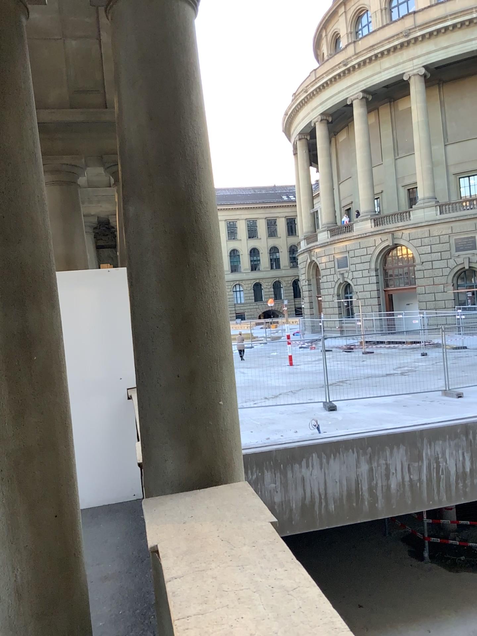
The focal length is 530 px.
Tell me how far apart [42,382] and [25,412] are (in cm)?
12

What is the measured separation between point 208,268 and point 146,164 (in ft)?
1.53

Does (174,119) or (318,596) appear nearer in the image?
(318,596)

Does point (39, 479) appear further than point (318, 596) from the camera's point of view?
Yes

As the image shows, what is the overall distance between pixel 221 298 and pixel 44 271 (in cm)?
68

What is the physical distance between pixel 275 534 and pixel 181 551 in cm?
29

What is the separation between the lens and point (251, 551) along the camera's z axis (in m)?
1.40

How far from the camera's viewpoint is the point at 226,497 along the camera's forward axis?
1.82m

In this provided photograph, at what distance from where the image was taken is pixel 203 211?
2098 mm

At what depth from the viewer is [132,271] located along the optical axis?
2111 millimetres

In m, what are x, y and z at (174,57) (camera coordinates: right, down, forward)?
(-0.24, -0.98, 2.03)

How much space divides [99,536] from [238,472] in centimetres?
236

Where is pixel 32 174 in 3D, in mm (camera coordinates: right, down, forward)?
(-774, -518, 1990)

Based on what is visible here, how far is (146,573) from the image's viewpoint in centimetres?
336

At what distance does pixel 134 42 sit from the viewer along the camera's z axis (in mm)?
2049

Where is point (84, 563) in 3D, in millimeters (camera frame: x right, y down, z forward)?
(-987, 1632, 3400)

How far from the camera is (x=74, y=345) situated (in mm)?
4746

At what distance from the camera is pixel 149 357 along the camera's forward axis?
6.69ft

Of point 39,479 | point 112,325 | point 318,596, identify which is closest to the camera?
point 318,596

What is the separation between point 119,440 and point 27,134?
335cm

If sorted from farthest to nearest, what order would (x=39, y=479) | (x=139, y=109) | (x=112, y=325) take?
(x=112, y=325), (x=139, y=109), (x=39, y=479)

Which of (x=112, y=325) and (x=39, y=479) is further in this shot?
(x=112, y=325)

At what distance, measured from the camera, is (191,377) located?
2027 millimetres
